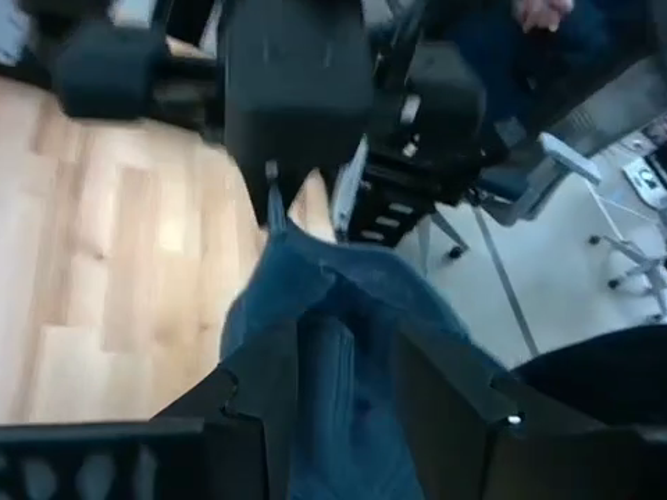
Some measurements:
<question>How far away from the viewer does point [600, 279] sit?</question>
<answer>It's 300.2cm away.</answer>
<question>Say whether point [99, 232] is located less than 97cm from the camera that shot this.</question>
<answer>Yes.</answer>
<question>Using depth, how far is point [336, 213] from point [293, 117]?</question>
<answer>They're about 47.2cm apart.</answer>
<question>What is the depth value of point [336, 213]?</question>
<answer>61.4cm, roughly.</answer>
